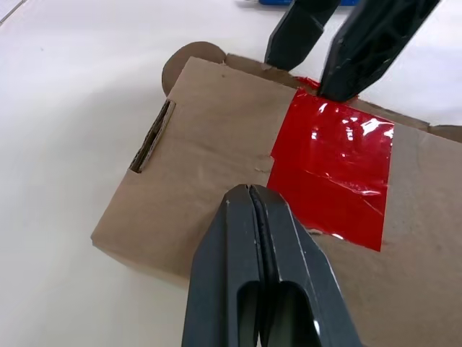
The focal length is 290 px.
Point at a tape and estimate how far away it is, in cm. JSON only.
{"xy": [340, 165], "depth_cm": 10.9}
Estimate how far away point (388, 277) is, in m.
0.094
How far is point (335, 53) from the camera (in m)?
0.120
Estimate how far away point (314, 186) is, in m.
0.105
